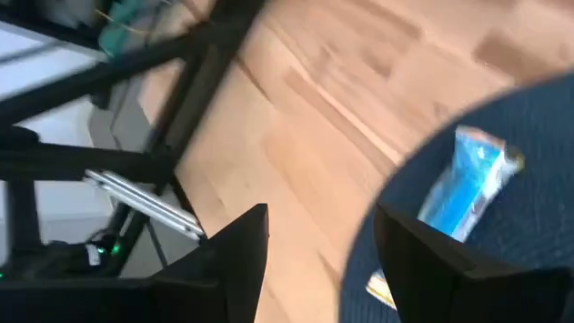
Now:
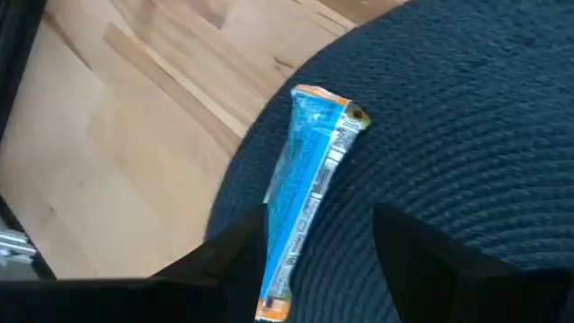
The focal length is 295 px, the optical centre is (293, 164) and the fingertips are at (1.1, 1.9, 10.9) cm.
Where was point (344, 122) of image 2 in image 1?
[501, 163]
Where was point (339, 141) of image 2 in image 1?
[496, 178]
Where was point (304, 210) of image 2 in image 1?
[462, 226]
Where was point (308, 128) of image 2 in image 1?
[469, 163]
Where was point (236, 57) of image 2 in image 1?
[399, 100]
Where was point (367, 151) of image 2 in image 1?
[520, 190]
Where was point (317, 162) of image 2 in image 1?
[476, 191]
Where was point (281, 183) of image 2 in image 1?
[442, 202]
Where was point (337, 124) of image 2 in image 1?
[495, 163]
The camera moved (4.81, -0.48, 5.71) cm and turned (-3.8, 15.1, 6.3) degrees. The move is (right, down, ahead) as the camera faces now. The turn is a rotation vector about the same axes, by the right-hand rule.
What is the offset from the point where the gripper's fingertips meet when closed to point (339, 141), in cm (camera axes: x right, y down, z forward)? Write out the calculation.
In image 1: (496, 178)
Lens distortion: small
With the camera's turn undone = (496, 178) rotated by (3.8, -15.1, -6.3) degrees = (397, 142)
Shift in x = 397 - 339 = 58 px
Pixels from centre = 397 - 293 = 104 px
Depth = (focal length × move right - pixels from centre × move ahead) / shift = (295 × 4.81 - 104 × 5.71) / 58 = (1418.95 - 593.84) / 58 = 825.11 / 58 = 14.2 cm
Right of the camera = (x - centre x) × depth / focal length = (339 - 293) × 14.2 / 295 = 2.2 cm
Down from the camera = (y - centre y) × depth / focal length = (141 - 164) × 14.2 / 295 = -1.1 cm
Offset = (right, down, depth) - fingertips = (2.2, -1.1, 14.2) - (1.1, 1.9, 10.9) = (1.1, -3.0, 3.3) cm
If I closed now, would that point be between the fingertips? no
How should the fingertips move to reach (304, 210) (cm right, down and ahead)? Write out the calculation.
In image 1: (462, 226)
Lens distortion: small
With the camera's turn undone = (462, 226) rotated by (3.8, -15.1, -6.3) degrees = (373, 188)
Shift in x = 373 - 304 = 69 px
Pixels from centre = 373 - 293 = 80 px
Depth = (focal length × move right - pixels from centre × move ahead) / shift = (295 × 4.81 - 80 × 5.71) / 69 = (1418.95 - 456.8) / 69 = 962.15 / 69 = 13.9 cm
Right of the camera = (x - centre x) × depth / focal length = (304 - 293) × 13.9 / 295 = 0.5 cm
Down from the camera = (y - centre y) × depth / focal length = (210 - 164) × 13.9 / 295 = 2.2 cm
Offset = (right, down, depth) - fingertips = (0.5, 2.2, 13.9) - (1.1, 1.9, 10.9) = (-0.6, 0.3, 3.0) cm
If I closed now, would that point be between the fingertips? no
